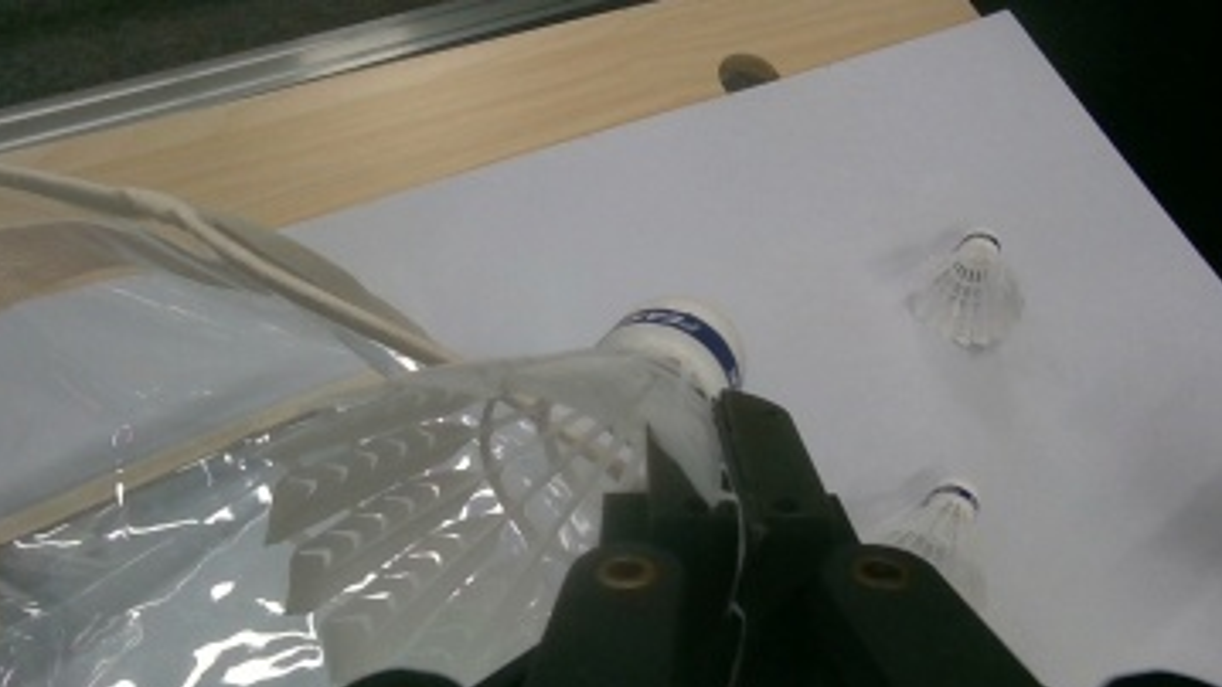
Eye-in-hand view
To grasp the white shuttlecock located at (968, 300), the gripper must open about 58 millimeters.
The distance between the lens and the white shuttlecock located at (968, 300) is 480 millimeters.
